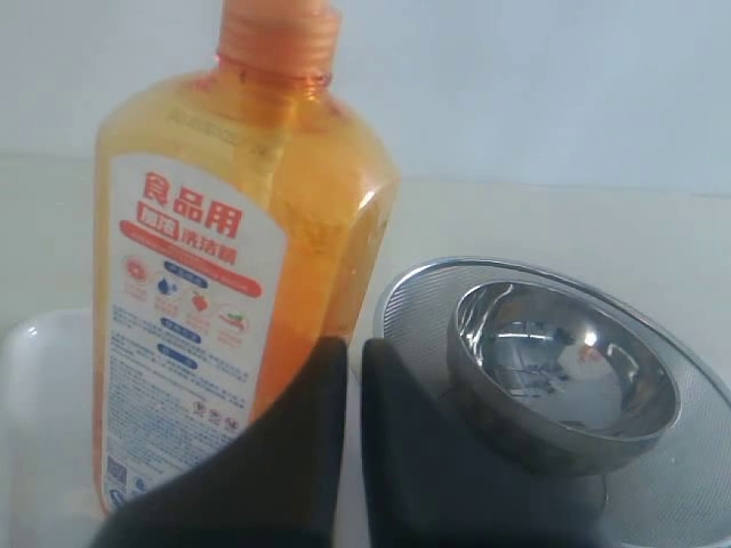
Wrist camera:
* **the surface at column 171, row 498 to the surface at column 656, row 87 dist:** 80.9 cm
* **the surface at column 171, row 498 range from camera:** 5.8 cm
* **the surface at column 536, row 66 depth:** 65.0 cm
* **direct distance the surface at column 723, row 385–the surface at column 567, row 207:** 41.9 cm
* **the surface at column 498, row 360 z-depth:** 37.3 cm
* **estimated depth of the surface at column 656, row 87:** 72.6 cm
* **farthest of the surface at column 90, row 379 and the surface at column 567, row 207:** the surface at column 567, row 207
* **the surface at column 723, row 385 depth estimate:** 33.8 cm
